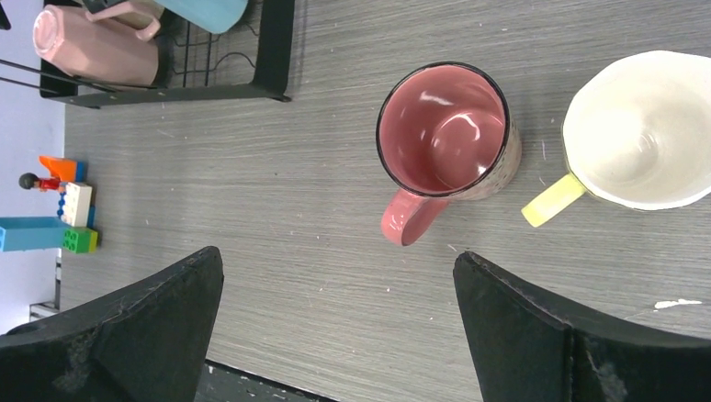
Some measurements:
Quick one: depth of the upright pink mug at (x=443, y=129)?
Answer: Approximately 36.5 centimeters
From this vantage point, how far off is pixel (x=357, y=95)?
Answer: Approximately 41.4 centimeters
Along the viewing direction, how far away is the yellow handle at (x=554, y=200)?
Answer: Approximately 24.2 centimeters
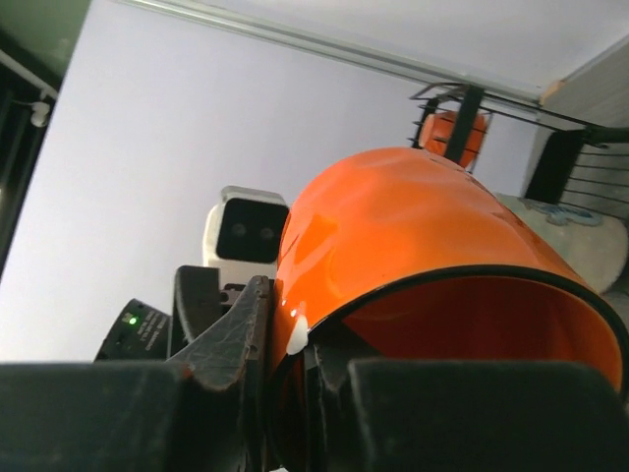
Quick one: depth of pixel (x=517, y=229)?
Answer: Approximately 10.9 centimeters
From this vantage point, how far off is the mug at (x=414, y=226)?
Answer: Approximately 10.6 centimeters
Along the viewing direction, how far away is pixel (x=461, y=447)?
Answer: Approximately 3.0 centimeters
